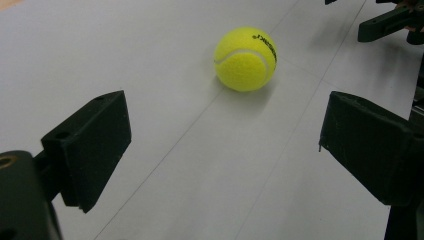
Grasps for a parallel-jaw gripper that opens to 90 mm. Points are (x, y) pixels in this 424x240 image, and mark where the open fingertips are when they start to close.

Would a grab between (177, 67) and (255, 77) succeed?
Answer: No

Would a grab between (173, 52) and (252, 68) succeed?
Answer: No

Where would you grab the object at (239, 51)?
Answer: [[204, 54], [282, 67]]

